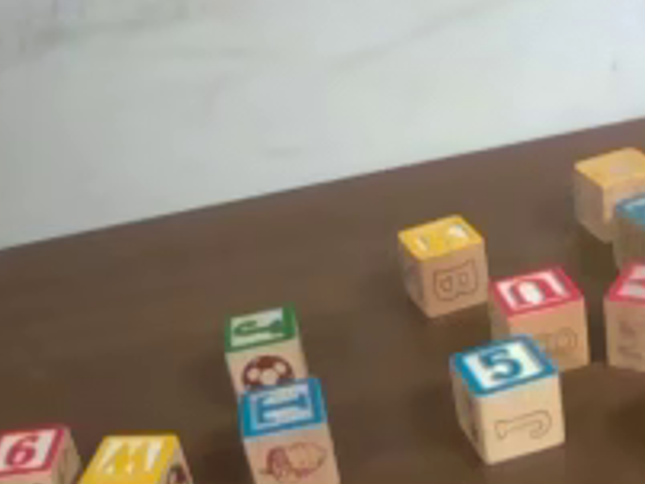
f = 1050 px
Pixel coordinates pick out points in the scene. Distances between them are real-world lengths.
- I want to know how far the spot at 527,383 is from the spot at 431,203.
- Estimated: 22.4 centimeters.
- Distance from camera: which is greater, the spot at 604,261 or the spot at 229,475?
- It's the spot at 604,261.
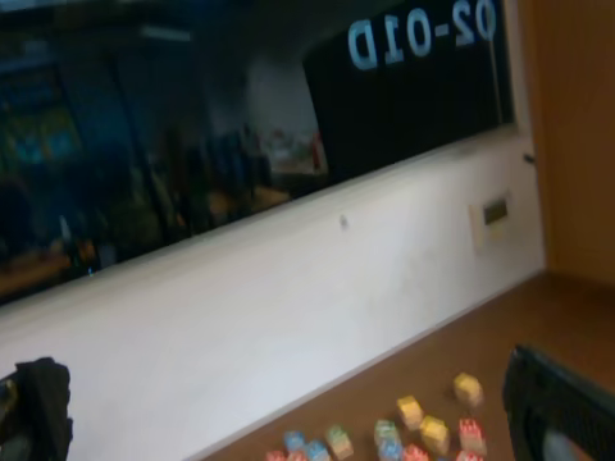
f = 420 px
- I want to know how far the spot at 614,315 is from the spot at 64,181.
- Estimated: 108.4 centimeters.
- Distance from camera: which is greater, the spot at 393,311 or the spot at 301,255?
- It's the spot at 393,311.
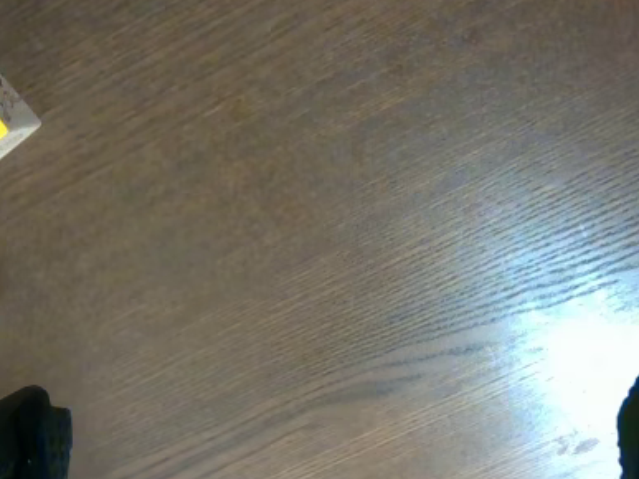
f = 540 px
- I want to know how far the spot at 227,423 is from the spot at 583,317.
- Estimated: 19.6 centimeters.
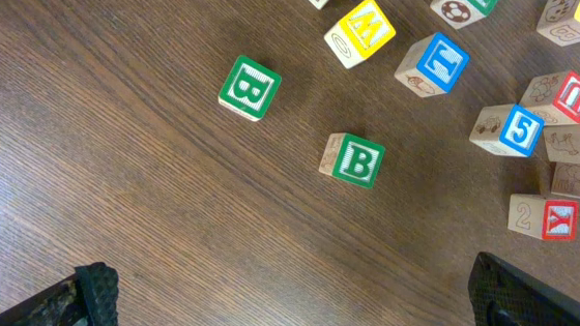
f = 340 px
- I want to know how far the spot at 571,168 is from the spot at 497,158.
- Estimated: 5.8 centimeters.
